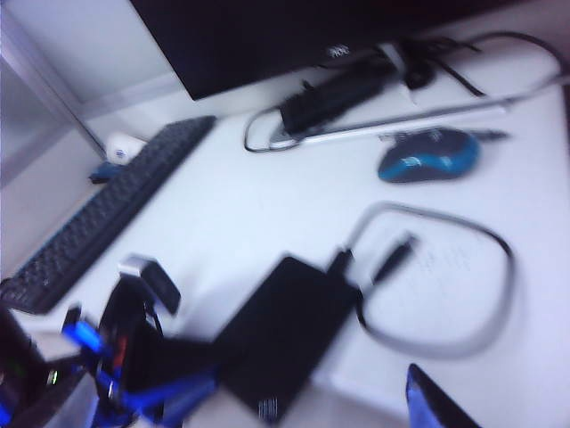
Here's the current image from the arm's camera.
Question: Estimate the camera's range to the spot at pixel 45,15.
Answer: 79.6 cm, roughly.

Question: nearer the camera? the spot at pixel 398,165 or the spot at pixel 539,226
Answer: It's the spot at pixel 539,226.

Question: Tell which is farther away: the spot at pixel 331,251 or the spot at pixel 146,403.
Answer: The spot at pixel 331,251 is further away.

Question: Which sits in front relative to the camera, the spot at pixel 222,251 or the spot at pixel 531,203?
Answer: The spot at pixel 531,203, by the look of it.

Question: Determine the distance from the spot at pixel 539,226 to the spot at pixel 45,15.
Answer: 91.8 cm

